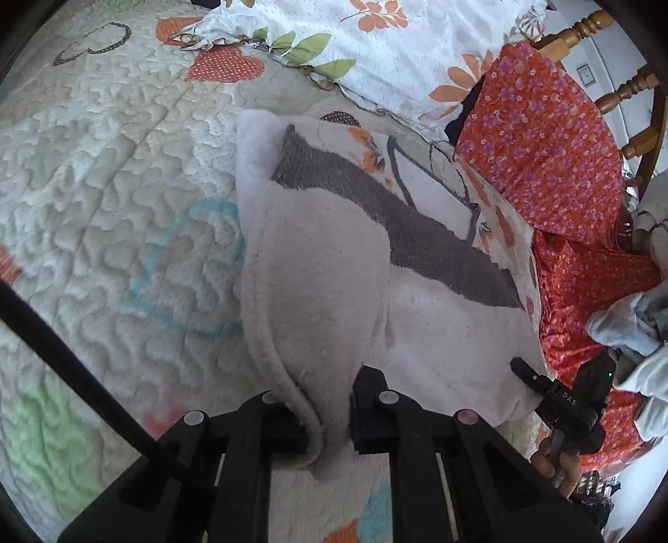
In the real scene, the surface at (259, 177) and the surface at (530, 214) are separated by 28.4 inches, point to point.
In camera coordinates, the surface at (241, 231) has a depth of 5.9 inches.
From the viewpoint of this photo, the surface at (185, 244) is 5.6 inches away.
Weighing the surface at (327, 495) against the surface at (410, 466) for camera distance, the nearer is the surface at (410, 466).
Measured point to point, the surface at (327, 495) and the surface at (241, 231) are 7.2 inches apart.
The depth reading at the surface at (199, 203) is 6.0 inches.
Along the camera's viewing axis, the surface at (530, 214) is 21.1 inches out.
